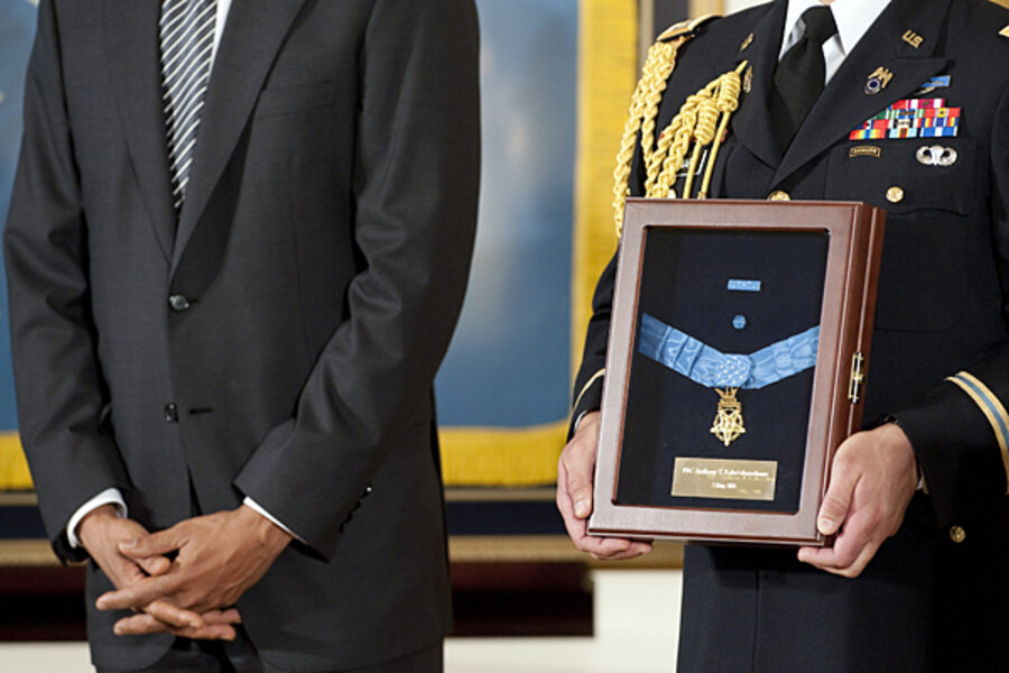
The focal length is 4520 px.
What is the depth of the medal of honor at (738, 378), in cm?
445.5
